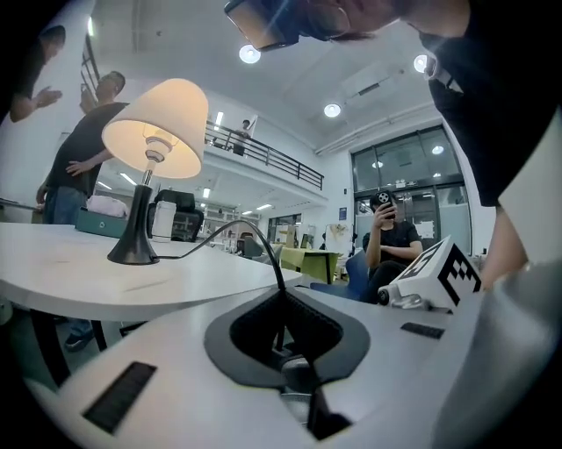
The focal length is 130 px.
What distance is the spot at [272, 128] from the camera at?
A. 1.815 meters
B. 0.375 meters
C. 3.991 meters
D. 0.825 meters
C
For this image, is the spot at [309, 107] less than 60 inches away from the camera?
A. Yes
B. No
B
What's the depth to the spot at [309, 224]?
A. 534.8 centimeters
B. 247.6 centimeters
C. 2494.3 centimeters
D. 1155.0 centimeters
A
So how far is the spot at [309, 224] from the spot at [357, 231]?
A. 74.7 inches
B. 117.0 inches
A
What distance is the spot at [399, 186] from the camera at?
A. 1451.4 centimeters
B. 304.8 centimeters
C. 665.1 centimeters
B
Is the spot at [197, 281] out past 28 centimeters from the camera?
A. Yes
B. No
B
